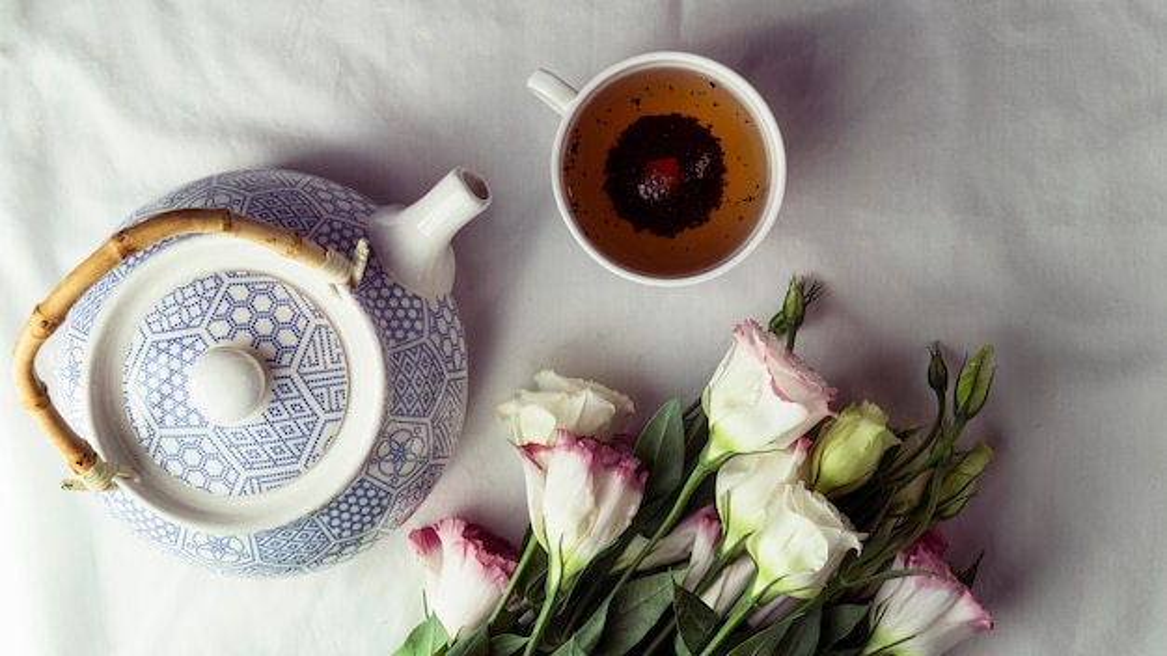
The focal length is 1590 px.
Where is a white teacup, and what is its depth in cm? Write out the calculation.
Location: (664, 166)
Opposite edges: (530, 77), (765, 233)
Apparent span = √((765 - 530)² + (233 - 77)²) = 282 px
Real span ≈ 11.8 cm
Distance = focal length × real span / apparent span = 1590 × 11.8 / 282 = 66.5 cm
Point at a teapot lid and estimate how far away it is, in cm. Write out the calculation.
Location: (233, 384)
Opposite edges: (107, 302), (360, 466)
Apparent span = √((360 - 107)² + (466 - 302)²) = 302 px
Real span ≈ 11.1 cm
Distance = focal length × real span / apparent span = 1590 × 11.1 / 302 = 58.4 cm
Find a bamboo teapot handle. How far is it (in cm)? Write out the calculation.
Location: (107, 265)
Opposite edges: (21, 399), (271, 224)
Apparent span = √((271 - 21)² + (399 - 224)²) = 305 px
Real span ≈ 10.5 cm
Distance = focal length × real span / apparent span = 1590 × 10.5 / 305 = 54.7 cm
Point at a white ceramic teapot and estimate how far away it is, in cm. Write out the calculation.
Location: (260, 366)
Opposite edges: (58, 448), (450, 291)
Apparent span = √((450 - 58)² + (448 - 291)²) = 422 px
Real span ≈ 15.6 cm
Distance = focal length × real span / apparent span = 1590 × 15.6 / 422 = 58.8 cm
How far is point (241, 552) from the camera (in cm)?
60.9
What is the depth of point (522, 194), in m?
0.692
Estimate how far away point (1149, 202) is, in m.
0.694
